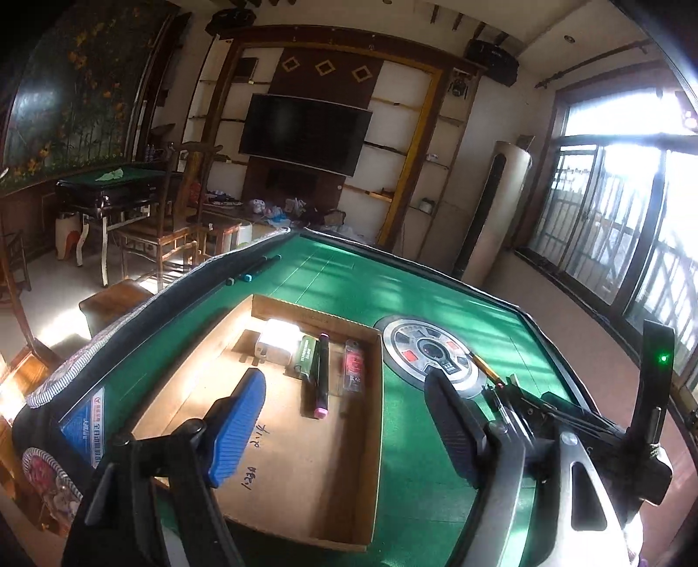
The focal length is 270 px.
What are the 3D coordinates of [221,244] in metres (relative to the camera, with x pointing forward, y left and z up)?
(1.627, 0.822, 0.375)

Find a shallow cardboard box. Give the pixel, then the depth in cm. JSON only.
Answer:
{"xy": [375, 440], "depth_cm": 23.7}

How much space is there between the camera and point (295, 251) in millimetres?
710

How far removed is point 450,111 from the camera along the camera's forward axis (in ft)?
6.171

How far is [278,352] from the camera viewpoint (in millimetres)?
319

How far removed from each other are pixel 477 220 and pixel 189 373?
2.332 meters

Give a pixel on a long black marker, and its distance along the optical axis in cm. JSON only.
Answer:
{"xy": [322, 375], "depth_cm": 31.8}

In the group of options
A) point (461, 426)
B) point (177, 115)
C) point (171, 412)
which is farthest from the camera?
point (177, 115)

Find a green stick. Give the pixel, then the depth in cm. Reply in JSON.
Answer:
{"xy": [305, 355], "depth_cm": 34.0}

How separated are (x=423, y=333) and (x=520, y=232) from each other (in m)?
2.145

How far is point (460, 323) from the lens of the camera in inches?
23.57

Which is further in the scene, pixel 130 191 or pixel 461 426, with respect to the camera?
pixel 130 191

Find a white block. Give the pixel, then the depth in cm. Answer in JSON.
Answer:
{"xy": [279, 346], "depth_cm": 31.9}

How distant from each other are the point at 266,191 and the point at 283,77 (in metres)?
1.297

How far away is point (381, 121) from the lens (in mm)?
2103

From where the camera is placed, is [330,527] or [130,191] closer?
[330,527]

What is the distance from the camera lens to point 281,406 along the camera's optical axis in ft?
0.885

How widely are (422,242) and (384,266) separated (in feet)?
5.997

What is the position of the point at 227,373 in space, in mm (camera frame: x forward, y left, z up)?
(281, 135, -83)

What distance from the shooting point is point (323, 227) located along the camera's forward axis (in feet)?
7.913

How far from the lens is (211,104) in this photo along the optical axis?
6.911 ft
